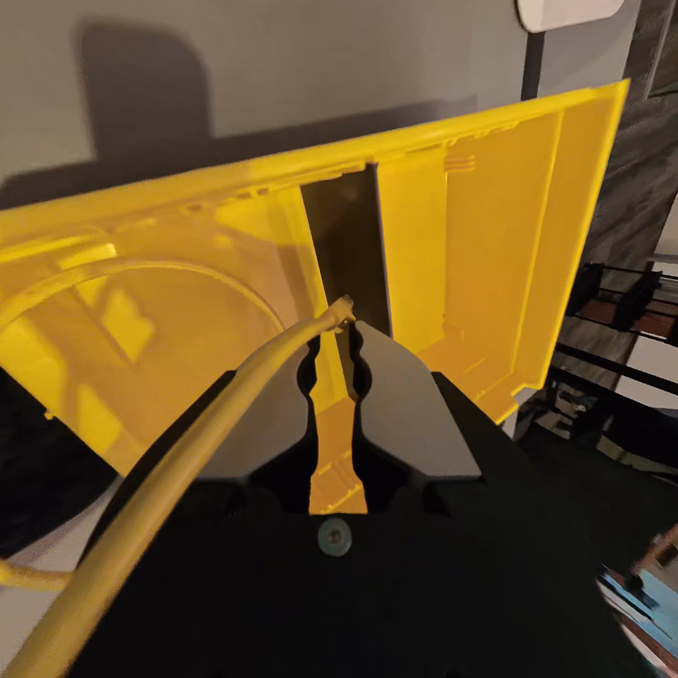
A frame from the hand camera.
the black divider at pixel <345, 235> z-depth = 152 millimeters.
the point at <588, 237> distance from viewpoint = 2025 millimeters.
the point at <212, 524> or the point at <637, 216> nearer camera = The point at <212, 524>.
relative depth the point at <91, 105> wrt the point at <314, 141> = -52 millimeters.
